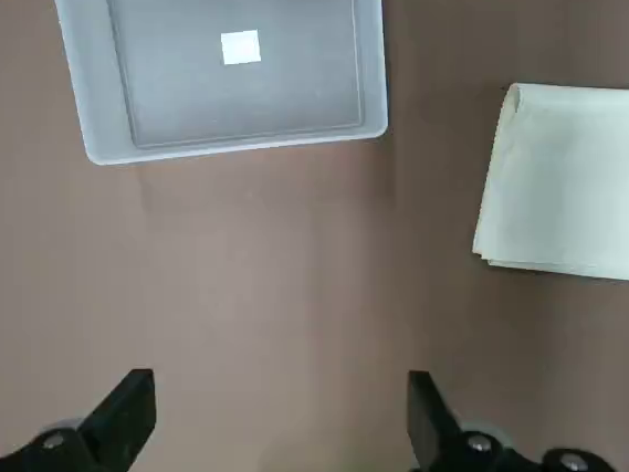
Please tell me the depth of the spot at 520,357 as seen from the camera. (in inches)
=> Estimated at 24.2 inches.
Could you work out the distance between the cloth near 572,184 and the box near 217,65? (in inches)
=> It's about 18.6 inches.
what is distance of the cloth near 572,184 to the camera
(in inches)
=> Approximately 21.6 inches.
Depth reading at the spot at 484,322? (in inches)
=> About 23.7 inches from the camera.
